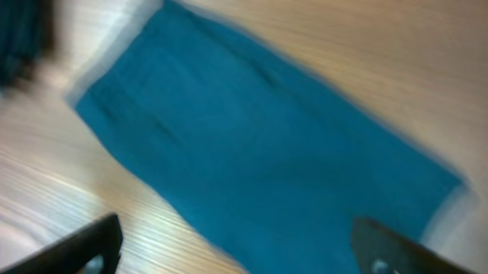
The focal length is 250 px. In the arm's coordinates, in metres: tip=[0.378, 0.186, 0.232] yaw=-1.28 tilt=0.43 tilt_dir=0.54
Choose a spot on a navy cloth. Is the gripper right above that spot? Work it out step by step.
Navy cloth: pixel (270, 162)
Spot straight below the gripper: (262, 159)
Error right in the picture ≈ 0.009 m
Error up in the picture ≈ -0.004 m
Picture right, in the arm's axes = (cos(yaw), sin(yaw)) = (cos(-1.28), sin(-1.28)) = (0.287, -0.958)
Picture up, in the arm's axes = (-sin(yaw), cos(yaw)) = (0.958, 0.287)
Move = error right · picture right + error up · picture up = 0.009 · (0.287, -0.958) + (-0.004) · (0.958, 0.287) = (-0.001, -0.010) m
Target = tip + move = (0.378, 0.186) + (-0.001, -0.010) = (0.377, 0.176) m
Distance to move = √((-0.001)² + (-0.010)²) = 0.010 m
Lined up (within 0.02 m)? 0.010 < 0.02, so yes
